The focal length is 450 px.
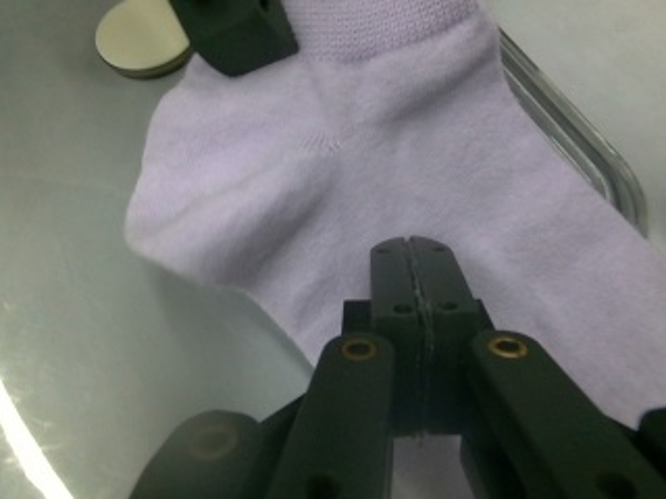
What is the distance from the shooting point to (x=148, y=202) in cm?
9.6

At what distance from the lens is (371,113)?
91 mm

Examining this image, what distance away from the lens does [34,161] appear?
148 millimetres

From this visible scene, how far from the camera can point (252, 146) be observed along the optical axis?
3.66 inches

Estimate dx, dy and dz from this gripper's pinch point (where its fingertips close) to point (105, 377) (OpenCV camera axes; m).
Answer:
(-0.075, 0.026, 0.007)

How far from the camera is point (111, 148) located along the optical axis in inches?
5.77

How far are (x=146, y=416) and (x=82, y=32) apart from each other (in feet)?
0.45

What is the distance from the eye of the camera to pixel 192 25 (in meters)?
0.10

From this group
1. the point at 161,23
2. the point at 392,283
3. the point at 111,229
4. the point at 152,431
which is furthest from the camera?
the point at 161,23

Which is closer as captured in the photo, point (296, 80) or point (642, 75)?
point (296, 80)

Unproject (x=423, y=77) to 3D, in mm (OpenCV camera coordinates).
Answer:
(18, -35, 90)

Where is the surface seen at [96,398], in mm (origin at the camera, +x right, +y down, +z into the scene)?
(-58, 37, 116)

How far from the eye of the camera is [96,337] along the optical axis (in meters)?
0.12

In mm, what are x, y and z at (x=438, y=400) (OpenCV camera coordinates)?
(16, 23, 69)

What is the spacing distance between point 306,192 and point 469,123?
3.8cm

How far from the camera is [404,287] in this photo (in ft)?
0.25

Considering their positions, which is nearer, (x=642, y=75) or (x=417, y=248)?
(x=417, y=248)

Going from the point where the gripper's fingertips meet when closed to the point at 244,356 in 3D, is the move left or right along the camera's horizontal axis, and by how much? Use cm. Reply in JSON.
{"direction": "left", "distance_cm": 4.0}

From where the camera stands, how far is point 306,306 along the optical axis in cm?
9.7

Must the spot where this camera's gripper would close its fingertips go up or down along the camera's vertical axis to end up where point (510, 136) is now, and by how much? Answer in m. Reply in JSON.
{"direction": "up", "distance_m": 0.031}

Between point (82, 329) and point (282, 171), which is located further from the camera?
point (82, 329)

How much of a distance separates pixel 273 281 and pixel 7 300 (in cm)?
8.3

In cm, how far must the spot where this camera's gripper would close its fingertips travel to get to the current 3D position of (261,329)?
3.9

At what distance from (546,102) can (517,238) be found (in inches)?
2.51

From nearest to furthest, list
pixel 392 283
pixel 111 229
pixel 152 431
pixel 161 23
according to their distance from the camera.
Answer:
pixel 392 283
pixel 152 431
pixel 111 229
pixel 161 23

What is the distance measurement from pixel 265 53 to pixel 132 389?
8.6 centimetres

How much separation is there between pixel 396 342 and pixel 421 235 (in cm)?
3.6
